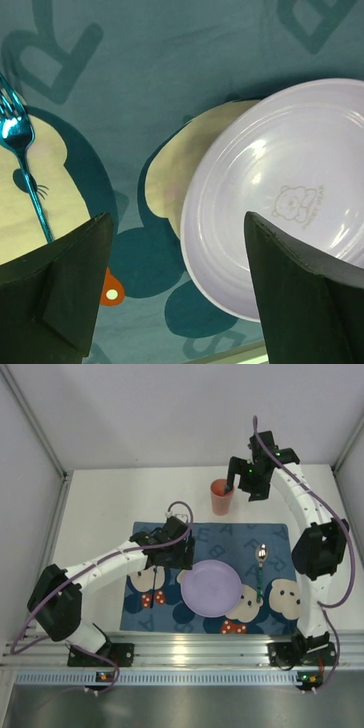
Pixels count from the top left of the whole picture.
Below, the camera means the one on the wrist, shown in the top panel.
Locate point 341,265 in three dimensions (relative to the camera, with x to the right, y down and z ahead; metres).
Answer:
(0.045, 0.023, 0.083)

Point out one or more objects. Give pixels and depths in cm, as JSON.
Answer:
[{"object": "lilac plate", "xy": [308, 190], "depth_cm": 24.1}, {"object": "blue fork", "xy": [16, 145], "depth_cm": 19.3}]

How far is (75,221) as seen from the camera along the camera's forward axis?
217mm

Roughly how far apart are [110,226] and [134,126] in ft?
0.263

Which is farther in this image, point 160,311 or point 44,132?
point 160,311

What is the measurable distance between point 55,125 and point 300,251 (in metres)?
0.168

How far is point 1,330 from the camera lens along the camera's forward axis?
0.195 feet

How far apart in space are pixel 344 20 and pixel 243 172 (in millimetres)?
122

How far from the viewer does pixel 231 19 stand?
0.620 ft

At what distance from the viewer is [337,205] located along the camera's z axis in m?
0.251

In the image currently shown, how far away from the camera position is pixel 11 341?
64 mm

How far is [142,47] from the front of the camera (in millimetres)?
186

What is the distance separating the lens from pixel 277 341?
0.331 feet

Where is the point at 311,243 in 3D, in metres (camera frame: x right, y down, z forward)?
(0.114, 0.054, 0.260)

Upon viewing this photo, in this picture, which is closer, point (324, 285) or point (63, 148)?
point (324, 285)

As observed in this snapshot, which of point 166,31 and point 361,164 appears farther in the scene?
point 361,164

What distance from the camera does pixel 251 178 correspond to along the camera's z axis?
228mm

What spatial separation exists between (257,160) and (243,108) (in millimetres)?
40
